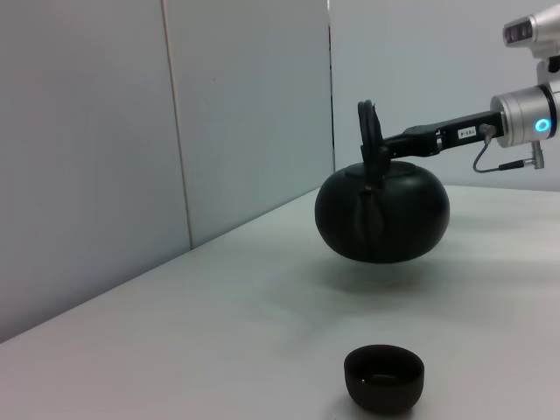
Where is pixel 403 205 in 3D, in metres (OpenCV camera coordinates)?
(0.115, -0.006, 0.473)

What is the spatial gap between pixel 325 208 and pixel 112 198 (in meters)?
0.237

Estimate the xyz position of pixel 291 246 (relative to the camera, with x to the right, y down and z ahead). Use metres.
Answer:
(0.022, 0.043, 0.672)

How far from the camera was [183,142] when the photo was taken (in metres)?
0.662

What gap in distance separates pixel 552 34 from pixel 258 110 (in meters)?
0.410

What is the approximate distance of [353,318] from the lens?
0.475 m

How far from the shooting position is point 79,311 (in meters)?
0.539

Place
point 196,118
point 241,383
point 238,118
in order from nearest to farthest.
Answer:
point 241,383
point 196,118
point 238,118

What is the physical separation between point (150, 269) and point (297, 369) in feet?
0.959

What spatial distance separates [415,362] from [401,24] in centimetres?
67.0

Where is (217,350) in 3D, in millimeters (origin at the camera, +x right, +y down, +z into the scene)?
(-47, 115, 442)

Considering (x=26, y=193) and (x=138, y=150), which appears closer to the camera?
(x=26, y=193)

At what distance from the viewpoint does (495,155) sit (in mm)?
860

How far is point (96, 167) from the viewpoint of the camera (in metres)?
0.562

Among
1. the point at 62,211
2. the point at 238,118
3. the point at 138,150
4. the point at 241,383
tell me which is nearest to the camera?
the point at 241,383

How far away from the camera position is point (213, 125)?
704 mm

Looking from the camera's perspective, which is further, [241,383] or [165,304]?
[165,304]

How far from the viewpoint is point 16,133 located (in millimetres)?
487

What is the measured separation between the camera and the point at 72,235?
1.795 feet

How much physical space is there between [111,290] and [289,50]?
1.526 feet

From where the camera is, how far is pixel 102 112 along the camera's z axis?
22.07 inches

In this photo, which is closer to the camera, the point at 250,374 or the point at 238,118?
the point at 250,374

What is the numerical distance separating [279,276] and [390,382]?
0.743ft
